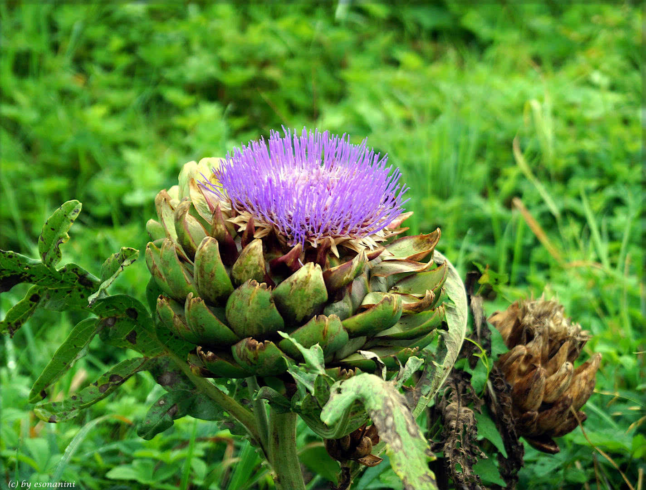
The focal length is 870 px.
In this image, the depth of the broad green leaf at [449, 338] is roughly 40 centimetres.
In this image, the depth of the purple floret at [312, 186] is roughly 39 centimetres.
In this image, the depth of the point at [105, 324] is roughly 39 centimetres.
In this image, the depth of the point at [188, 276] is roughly 36 centimetres.
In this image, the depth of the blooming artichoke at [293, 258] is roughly 36 centimetres.
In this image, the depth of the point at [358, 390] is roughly 33 centimetres.
